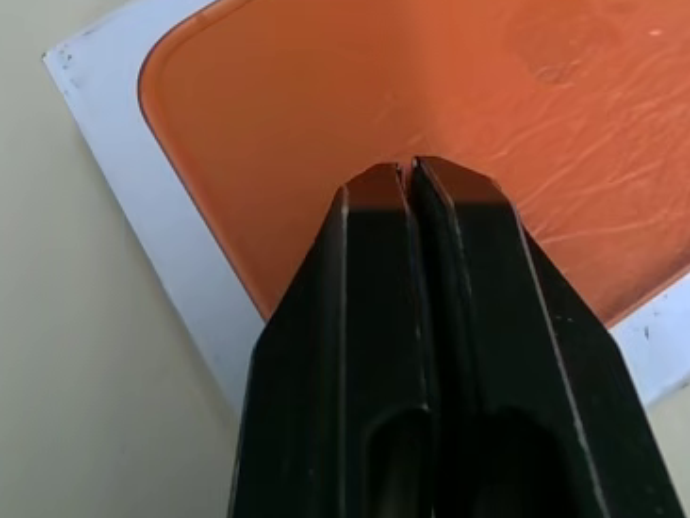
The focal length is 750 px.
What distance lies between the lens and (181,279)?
10.7 cm

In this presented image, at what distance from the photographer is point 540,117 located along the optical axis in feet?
0.347

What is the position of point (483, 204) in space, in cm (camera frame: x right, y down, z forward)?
(1.4, -0.6, 7.7)

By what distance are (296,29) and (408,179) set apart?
0.034m

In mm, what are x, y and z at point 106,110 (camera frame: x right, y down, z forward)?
(-38, -24, 117)

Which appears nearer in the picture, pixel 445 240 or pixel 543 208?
pixel 445 240

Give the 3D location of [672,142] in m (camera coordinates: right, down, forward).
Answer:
(0.046, -0.016, 0.102)

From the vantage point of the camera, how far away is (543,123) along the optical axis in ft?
0.346

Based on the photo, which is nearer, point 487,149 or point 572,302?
point 572,302

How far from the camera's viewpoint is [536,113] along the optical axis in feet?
0.348

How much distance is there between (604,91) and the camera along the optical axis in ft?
0.346

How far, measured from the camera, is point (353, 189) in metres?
0.084

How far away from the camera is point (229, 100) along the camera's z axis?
0.375 ft

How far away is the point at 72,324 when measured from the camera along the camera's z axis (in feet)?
0.459

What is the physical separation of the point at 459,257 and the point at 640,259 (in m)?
0.039

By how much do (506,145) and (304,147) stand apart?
30 mm

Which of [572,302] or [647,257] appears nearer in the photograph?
[572,302]

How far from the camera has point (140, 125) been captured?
11.5cm

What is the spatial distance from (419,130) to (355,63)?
0.052 ft

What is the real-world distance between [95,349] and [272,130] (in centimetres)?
5.5

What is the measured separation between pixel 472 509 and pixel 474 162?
0.180 feet
